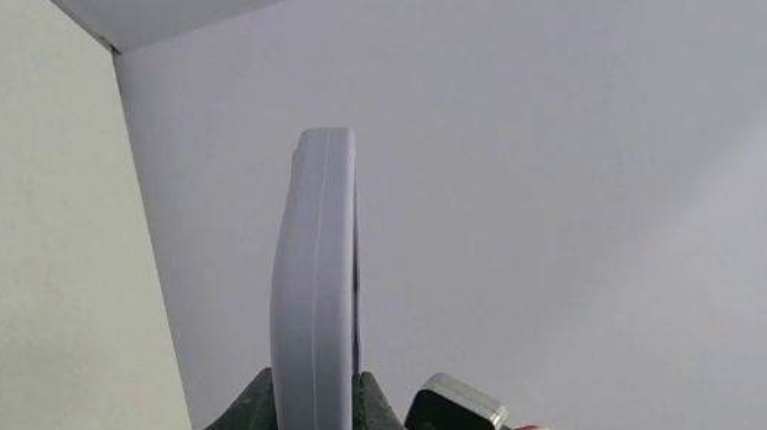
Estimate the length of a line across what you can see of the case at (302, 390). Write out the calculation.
True size ≈ 1.2 cm
Opposite edges: (275, 391), (351, 390)
Size in pixels = √((351 − 275)² + (391 − 390)²) = 76 px
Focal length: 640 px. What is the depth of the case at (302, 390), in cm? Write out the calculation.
Depth = focal length × true size ÷ size in pixels = 640 × 1.2 ÷ 76 = 10.1 cm
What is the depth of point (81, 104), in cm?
69.1
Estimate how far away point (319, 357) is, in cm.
9.7
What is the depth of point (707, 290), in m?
0.768
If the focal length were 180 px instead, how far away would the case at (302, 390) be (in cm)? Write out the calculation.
Depth = focal length × true size ÷ size in pixels = 180 × 1.2 ÷ 76 = 2.8 cm
